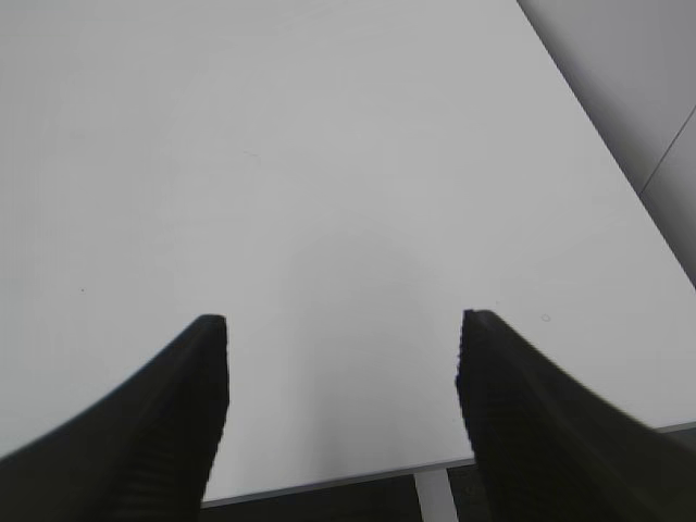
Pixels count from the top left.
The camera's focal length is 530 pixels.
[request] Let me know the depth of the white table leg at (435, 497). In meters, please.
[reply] The depth is 0.323 m.
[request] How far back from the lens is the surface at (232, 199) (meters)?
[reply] 0.444 m, roughly.
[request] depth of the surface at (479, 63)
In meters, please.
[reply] 0.557 m from the camera.
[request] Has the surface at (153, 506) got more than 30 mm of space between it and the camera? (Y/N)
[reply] Y
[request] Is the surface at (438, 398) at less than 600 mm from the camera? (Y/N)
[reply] Y
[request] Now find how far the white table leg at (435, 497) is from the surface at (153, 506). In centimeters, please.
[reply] Approximately 28.2 cm.
